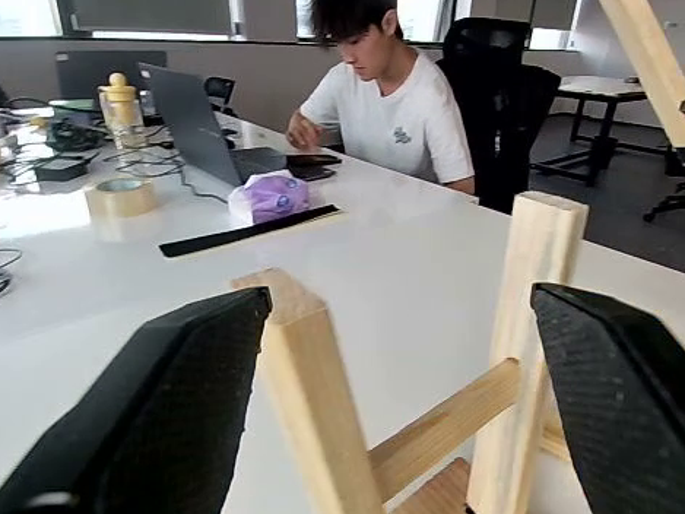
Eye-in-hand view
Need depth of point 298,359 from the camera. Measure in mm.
146 mm.
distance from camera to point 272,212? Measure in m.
It's roughly 0.795 m from the lens.
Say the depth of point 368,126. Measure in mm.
Estimated at 1217 mm.
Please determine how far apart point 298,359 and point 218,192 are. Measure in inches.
Just about 33.8 in.
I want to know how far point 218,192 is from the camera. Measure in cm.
I'd say 95.2 cm.
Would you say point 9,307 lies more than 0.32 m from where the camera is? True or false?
true
